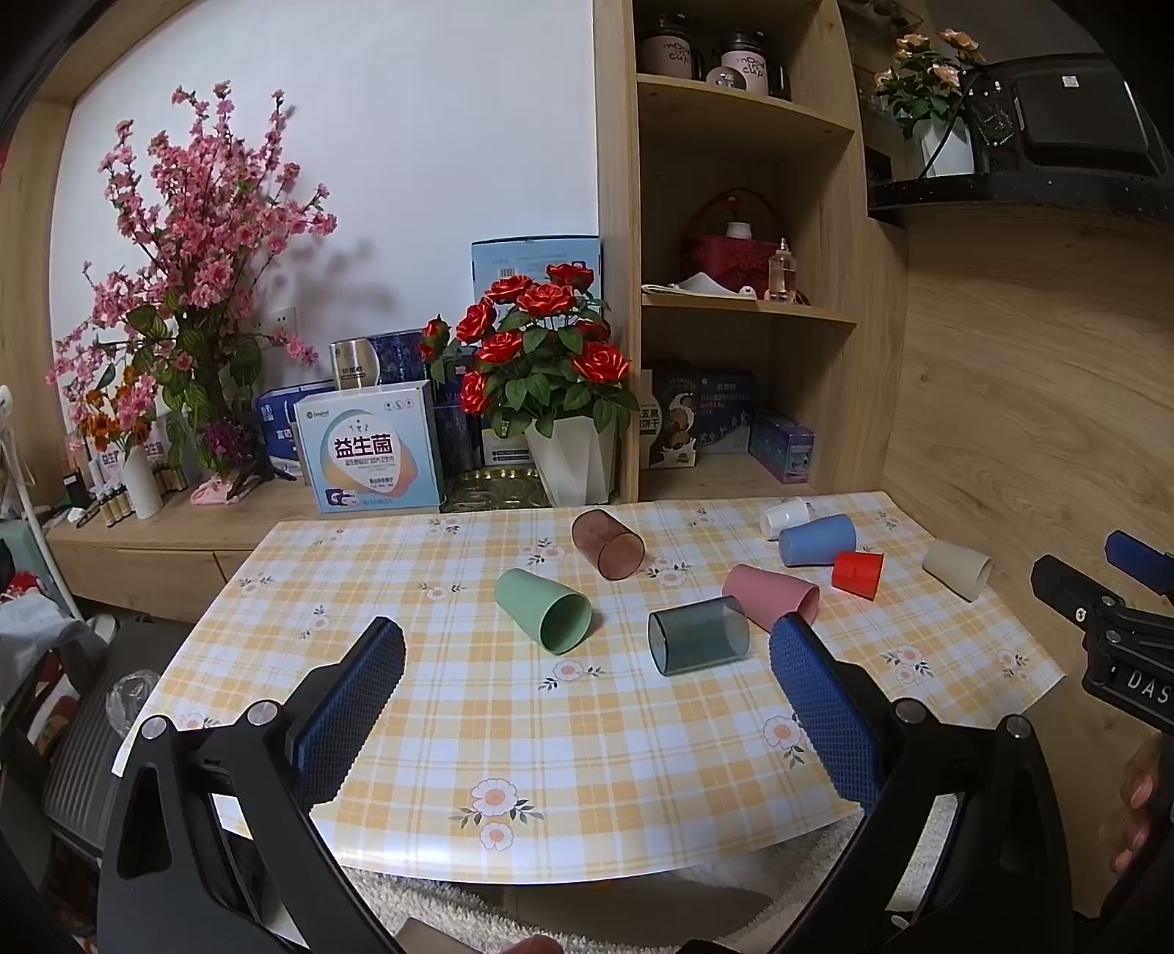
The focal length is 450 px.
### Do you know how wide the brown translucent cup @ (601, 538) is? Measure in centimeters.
Best guess: 6.3 centimeters.

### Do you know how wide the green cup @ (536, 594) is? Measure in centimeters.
Best guess: 6.4 centimeters.

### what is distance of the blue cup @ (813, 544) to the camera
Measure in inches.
That's 22.4 inches.

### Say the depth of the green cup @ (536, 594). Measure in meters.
About 0.468 meters.

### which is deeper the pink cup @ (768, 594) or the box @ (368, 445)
The box, it's more distant.

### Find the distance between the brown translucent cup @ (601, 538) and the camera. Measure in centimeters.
Depth: 57.7 centimeters.

